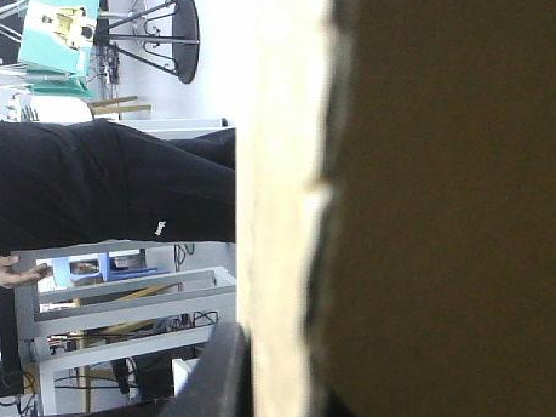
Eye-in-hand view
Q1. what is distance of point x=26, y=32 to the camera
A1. 3.32 meters.

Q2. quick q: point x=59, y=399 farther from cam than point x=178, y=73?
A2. No.

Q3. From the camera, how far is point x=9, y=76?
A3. 3.49 meters.

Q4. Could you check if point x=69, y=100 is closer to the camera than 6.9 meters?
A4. Yes.

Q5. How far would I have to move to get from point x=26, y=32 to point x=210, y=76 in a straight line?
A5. 1.05 meters.

